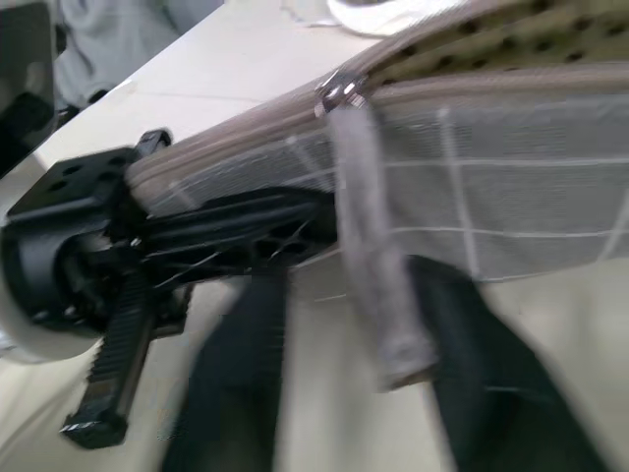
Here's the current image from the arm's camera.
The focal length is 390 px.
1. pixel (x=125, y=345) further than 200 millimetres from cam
no
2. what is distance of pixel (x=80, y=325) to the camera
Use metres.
0.116 metres
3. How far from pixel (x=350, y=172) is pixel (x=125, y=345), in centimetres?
7.9 centimetres
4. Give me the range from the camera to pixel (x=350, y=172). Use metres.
0.088 metres
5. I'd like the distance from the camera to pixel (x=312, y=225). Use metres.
0.107 metres
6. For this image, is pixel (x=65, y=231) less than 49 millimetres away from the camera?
no
